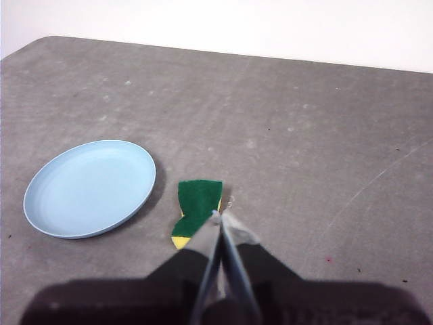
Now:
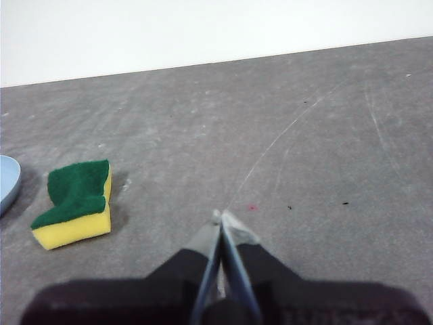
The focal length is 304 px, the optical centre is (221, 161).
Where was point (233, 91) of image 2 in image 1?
[331, 111]
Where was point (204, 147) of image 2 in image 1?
[296, 179]
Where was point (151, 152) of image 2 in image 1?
[250, 170]
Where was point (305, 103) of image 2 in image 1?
[398, 151]
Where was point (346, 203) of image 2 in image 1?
[405, 281]
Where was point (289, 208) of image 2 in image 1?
[359, 270]
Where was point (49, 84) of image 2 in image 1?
[160, 50]
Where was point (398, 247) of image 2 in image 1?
out of view
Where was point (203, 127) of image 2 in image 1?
[297, 153]
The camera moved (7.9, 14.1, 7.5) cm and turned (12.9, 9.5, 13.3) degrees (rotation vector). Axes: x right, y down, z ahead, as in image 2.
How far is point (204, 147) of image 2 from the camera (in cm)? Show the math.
In image 1: (296, 179)
Lens distortion: small
With the camera's turn undone = (296, 179) rotated by (-12.9, -9.5, -13.3) degrees = (256, 235)
Parallax in y = 235 − 147 = 88 px
Pixels from centre = 235 − 161 = 74 px
Depth = (focal length × move down − pixels from centre × move ahead) ÷ parallax = (304 × 14.1 − 74 × 7.5) ÷ 88 = (4286.4 − 555) ÷ 88 = 3731.4 ÷ 88 = 42.4 cm
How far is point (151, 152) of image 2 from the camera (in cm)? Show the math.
In image 1: (250, 170)
Lens distortion: small
With the camera's turn undone = (250, 170) rotated by (-12.9, -9.5, -13.3) degrees = (209, 238)
Parallax in y = 238 − 152 = 86 px
Pixels from centre = 238 − 161 = 77 px
Depth = (focal length × move down − pixels from centre × move ahead) ÷ parallax = (304 × 14.1 − 77 × 7.5) ÷ 86 = (4286.4 − 577.5) ÷ 86 = 3708.9 ÷ 86 = 43.1 cm
